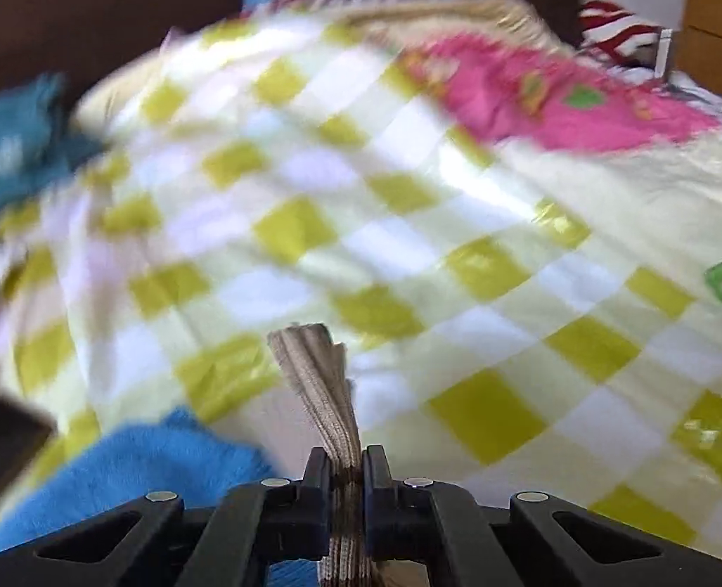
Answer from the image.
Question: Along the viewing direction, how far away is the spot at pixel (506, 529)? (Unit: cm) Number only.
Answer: 7.9

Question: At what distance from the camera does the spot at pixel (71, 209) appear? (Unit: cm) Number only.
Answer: 45.8

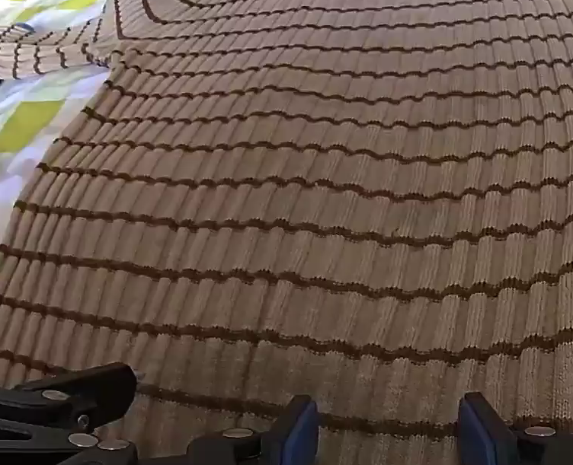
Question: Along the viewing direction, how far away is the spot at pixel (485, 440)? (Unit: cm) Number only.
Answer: 9.2

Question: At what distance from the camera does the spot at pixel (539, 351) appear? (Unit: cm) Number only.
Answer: 15.8

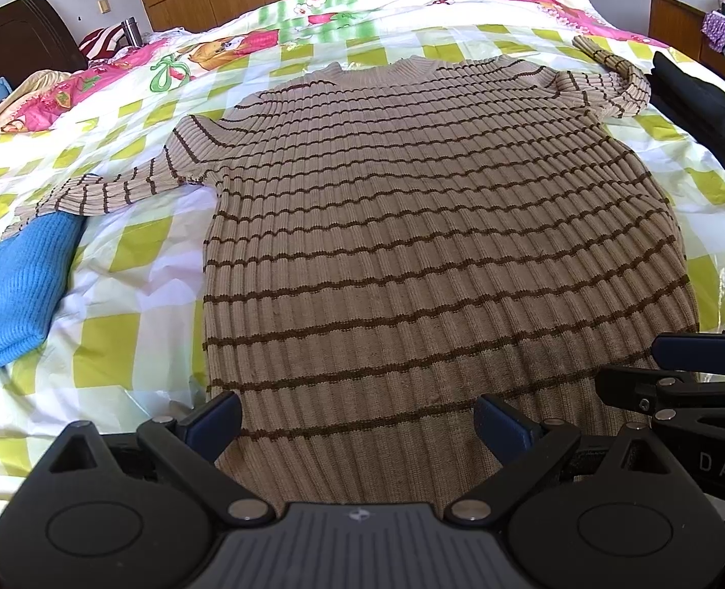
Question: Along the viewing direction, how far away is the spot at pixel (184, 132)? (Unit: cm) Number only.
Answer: 35.4

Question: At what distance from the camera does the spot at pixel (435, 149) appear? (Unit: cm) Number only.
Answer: 31.2

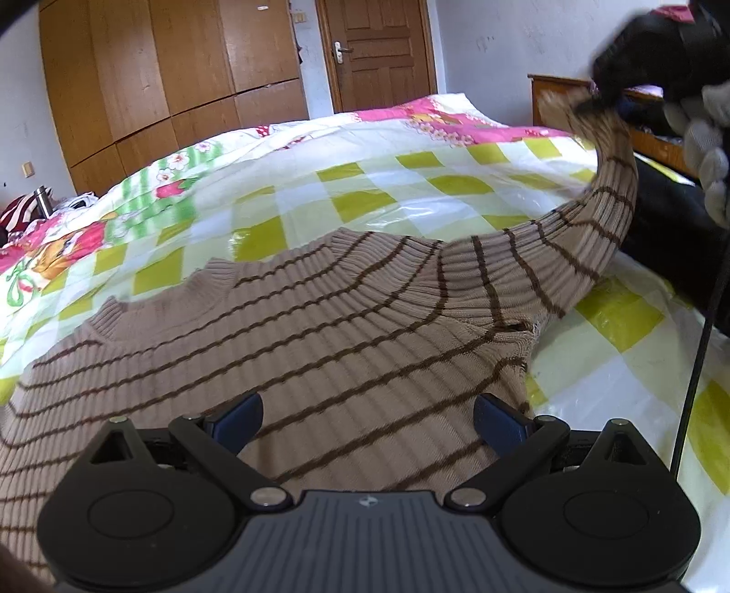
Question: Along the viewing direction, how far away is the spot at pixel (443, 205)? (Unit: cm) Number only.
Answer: 29.9

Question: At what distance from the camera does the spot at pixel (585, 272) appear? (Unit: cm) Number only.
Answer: 18.0

